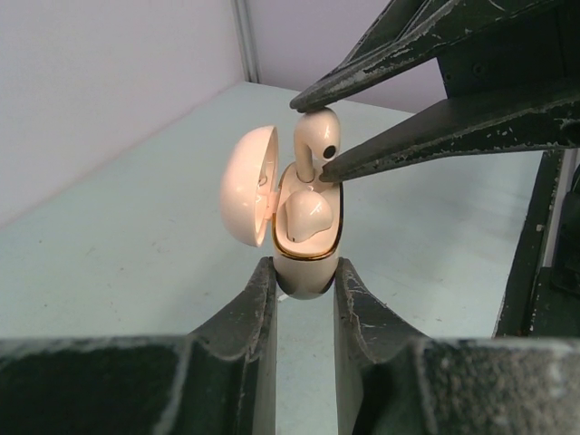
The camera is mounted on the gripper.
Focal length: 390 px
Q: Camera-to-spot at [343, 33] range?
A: approx. 82.0 centimeters
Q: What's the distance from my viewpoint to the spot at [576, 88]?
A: approx. 10.6 centimeters
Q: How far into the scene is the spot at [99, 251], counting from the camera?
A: approx. 57.4 centimeters
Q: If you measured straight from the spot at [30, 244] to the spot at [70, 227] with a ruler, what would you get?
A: approx. 5.6 centimeters
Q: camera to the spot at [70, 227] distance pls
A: approx. 62.4 centimeters
